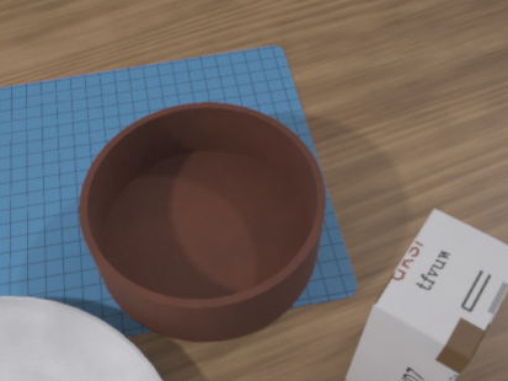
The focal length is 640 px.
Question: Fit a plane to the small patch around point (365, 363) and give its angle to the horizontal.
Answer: Roughly 90 deg.

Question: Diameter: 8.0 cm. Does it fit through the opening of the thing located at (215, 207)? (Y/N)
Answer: Y.

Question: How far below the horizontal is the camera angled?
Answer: Roughly 55 deg.

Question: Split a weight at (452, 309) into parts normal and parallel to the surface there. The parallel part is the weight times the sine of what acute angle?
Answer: Roughly 0 deg.

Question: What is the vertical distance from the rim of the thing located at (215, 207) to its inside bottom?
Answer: Roughly 4.2 cm.

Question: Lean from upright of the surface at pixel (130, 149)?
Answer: Roughly 0 deg.

